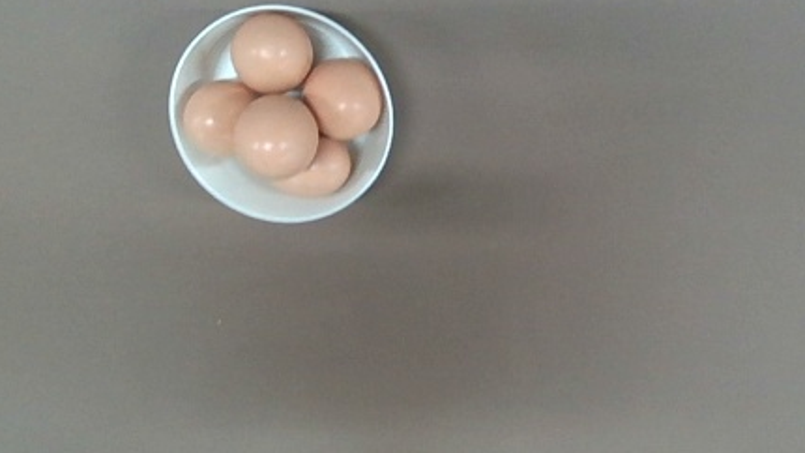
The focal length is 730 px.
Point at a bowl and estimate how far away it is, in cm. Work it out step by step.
Location: (227, 180)
Edges: (169, 113), (392, 113)
Apparent size = 392 − 169 = 223 px
Actual size ≈ 11.8 cm
Depth = focal length × actual size ÷ apparent size = 730 × 11.8 ÷ 223 = 38.6 cm
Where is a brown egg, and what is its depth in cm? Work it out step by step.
Location: (268, 47)
Edges: (231, 52), (311, 52)
Apparent size = 311 − 231 = 80 px
Actual size ≈ 4.0 cm
Depth = focal length × actual size ÷ apparent size = 730 × 4.0 ÷ 80 = 36.5 cm
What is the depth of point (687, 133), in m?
0.425
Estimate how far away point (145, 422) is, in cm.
51.7
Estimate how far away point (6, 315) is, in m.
0.482
